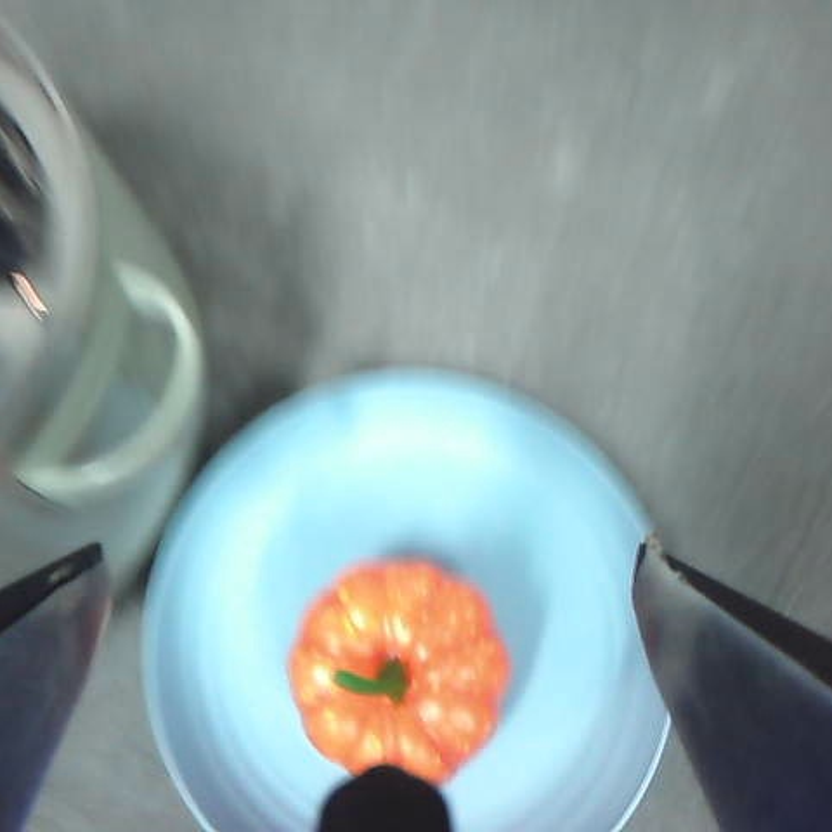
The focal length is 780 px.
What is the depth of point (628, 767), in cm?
27.9
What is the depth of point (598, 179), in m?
0.381
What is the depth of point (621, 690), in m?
0.295
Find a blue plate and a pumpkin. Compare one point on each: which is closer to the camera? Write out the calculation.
Blue plate: pixel (446, 467), depth ≈ 33.3 cm
Pumpkin: pixel (399, 659), depth ≈ 25.6 cm
Comparison: 25.6 < 33.3
Closer: pumpkin
